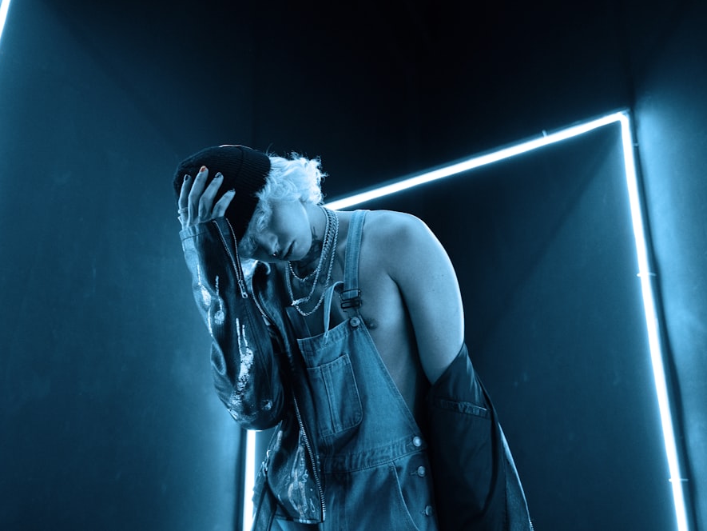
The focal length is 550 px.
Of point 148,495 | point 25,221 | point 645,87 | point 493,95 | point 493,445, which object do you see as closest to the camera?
point 493,445

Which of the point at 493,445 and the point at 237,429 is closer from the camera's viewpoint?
the point at 493,445

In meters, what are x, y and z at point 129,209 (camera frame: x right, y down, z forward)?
(-0.70, -0.17, 1.69)

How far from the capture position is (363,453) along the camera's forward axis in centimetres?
115

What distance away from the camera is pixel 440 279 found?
116 centimetres

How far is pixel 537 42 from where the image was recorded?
7.93 ft

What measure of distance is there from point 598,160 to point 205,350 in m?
1.57

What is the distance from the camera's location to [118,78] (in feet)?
5.69

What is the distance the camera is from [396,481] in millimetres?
1101

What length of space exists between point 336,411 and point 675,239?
1199mm

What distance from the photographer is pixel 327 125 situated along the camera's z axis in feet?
8.68

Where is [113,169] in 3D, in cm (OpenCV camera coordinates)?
(-73, -29, 164)

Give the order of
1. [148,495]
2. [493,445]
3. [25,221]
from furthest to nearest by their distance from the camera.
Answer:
[148,495]
[25,221]
[493,445]

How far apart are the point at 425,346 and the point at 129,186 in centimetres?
110

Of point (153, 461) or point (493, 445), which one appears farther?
point (153, 461)

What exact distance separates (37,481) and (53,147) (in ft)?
2.76

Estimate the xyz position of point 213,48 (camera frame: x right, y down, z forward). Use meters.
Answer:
(-0.58, -0.90, 2.25)

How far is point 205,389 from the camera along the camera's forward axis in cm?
192

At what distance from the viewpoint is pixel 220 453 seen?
6.28 feet

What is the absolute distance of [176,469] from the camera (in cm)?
171

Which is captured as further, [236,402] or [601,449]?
[601,449]

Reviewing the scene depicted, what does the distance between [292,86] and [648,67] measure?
4.83ft

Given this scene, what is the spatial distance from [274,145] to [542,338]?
53.1 inches
